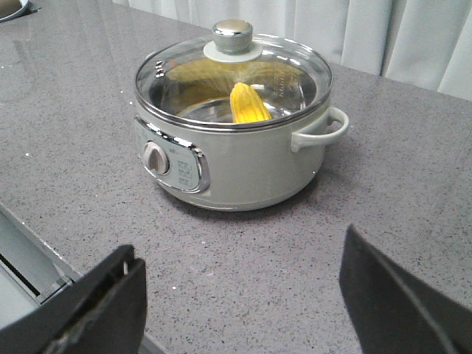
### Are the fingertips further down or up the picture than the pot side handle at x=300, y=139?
The fingertips are further down in the picture.

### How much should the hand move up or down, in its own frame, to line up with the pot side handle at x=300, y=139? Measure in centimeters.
You'd move 3.3 centimeters down.

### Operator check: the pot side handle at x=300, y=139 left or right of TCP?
I'd say right.

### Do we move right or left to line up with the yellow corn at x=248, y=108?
My answer: right.

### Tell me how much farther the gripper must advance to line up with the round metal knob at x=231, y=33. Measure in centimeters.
The round metal knob at x=231, y=33: 32.6 centimeters.

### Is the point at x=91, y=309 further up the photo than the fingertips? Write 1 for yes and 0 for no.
0.

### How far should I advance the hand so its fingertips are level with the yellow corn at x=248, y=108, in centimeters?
Around 36.4 centimeters forward.

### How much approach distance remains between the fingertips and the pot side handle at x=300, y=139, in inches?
About 10.4 inches.

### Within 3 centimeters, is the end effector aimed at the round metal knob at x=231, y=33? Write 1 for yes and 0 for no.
0

